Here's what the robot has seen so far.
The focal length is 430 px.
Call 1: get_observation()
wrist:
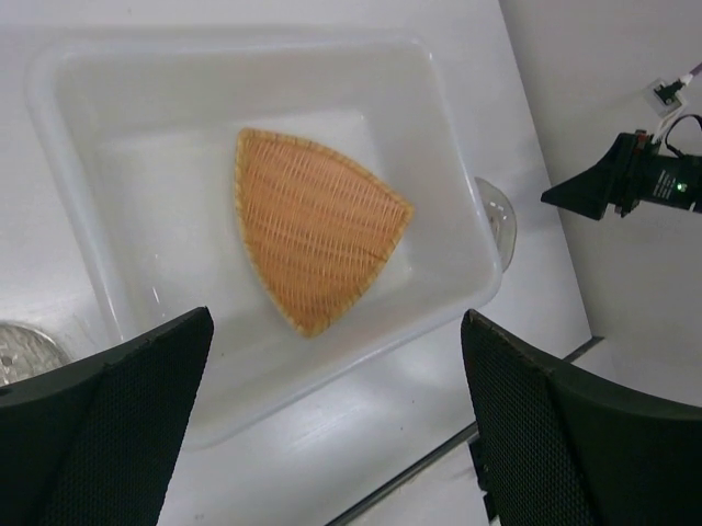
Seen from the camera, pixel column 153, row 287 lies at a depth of 16.4 inches.
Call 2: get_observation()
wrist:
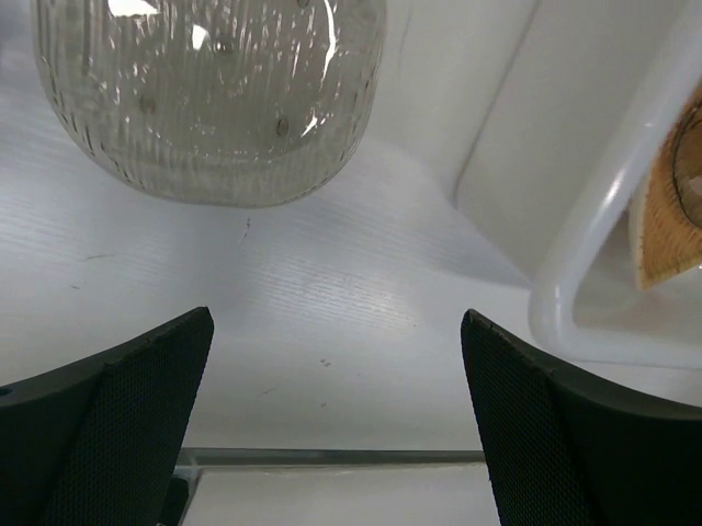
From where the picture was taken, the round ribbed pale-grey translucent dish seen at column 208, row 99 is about 8.2 inches away.
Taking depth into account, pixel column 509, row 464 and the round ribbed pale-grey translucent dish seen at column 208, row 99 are 7.8 inches apart.
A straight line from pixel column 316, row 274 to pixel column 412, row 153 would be 3.8 inches long.
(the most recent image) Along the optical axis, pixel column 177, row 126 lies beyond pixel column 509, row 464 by 4.2 inches.
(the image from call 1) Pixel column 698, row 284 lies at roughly 25.6 inches from the camera.
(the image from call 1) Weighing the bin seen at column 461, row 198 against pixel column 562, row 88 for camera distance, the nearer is the bin seen at column 461, row 198.
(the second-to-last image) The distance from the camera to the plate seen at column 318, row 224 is 19.8 inches.
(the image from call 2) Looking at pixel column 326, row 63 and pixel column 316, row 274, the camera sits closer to pixel column 326, row 63.
